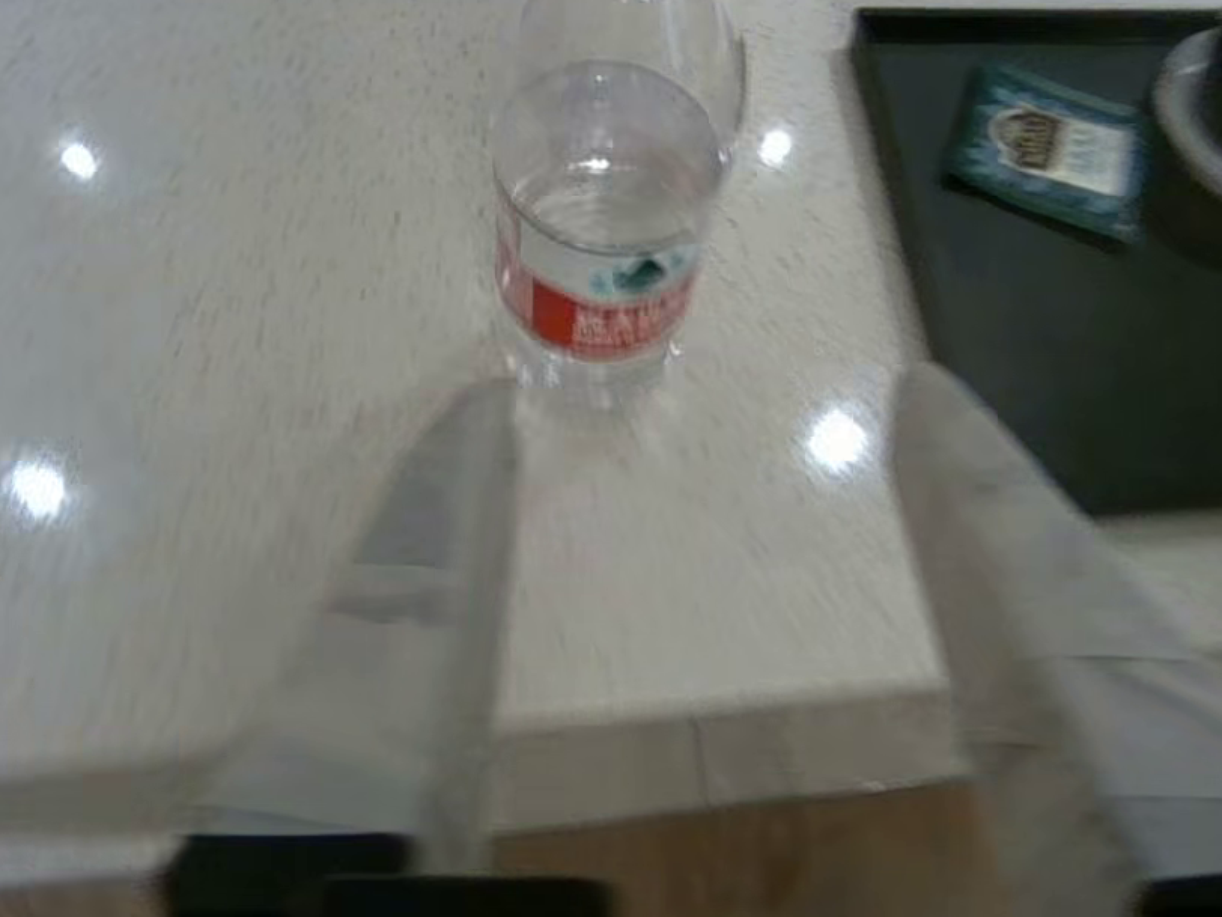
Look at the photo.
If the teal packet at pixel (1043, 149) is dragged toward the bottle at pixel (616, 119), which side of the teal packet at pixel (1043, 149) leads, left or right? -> left
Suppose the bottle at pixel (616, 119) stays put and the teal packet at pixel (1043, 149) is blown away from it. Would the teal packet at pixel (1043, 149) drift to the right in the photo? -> yes
